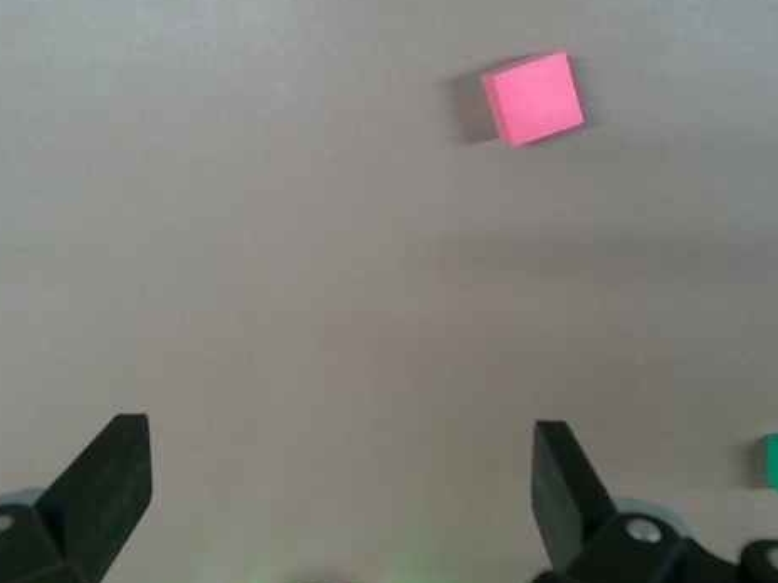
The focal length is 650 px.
- What left/right and up/down correction puts the red cube at (533, 98) dead ahead of the jaws? In inches, please. Just the number. Positive means right and up.
= [+5.0, +4.7]
- Quick one: depth of the red cube at (533, 98)? In inches, please. Just the number.
= 20.2
